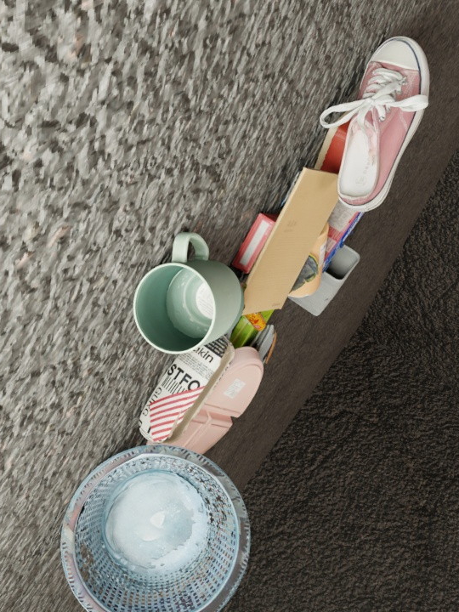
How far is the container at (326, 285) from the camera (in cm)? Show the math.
Opposite edges: (301, 307), (358, 253)
True size across the line of sight ≈ 14.1 cm
Size in the image = √((358 - 301)² + (307 - 253)²) = 79 px
Focal length ≈ 780 px
Depth = focal length · true size / size in the image = 780 · 14.1 / 79 = 139.2 cm
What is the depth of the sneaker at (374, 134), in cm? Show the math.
Opposite edges: (413, 39), (340, 200)
True size across the line of sight ≈ 22.1 cm
Size in the image = √((413 - 340)² + (200 - 39)²) = 177 px
Depth = focal length · true size / size in the image = 780 · 22.1 / 177 = 97.4 cm
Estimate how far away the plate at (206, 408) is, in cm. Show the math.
Opposite edges: (254, 348), (174, 446)
True size across the line of sight ≈ 18.5 cm
Size in the image = √((254 - 174)² + (446 - 348)²) = 127 px
Depth = focal length · true size / size in the image = 780 · 18.5 / 127 = 113.6 cm
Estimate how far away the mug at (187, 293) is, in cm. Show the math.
Opposite edges: (220, 262), (153, 347)
True size across the line of sight ≈ 10.6 cm
Size in the image = √((220 - 153)² + (347 - 262)²) = 108 px
Depth = focal length · true size / size in the image = 780 · 10.6 / 108 = 76.6 cm
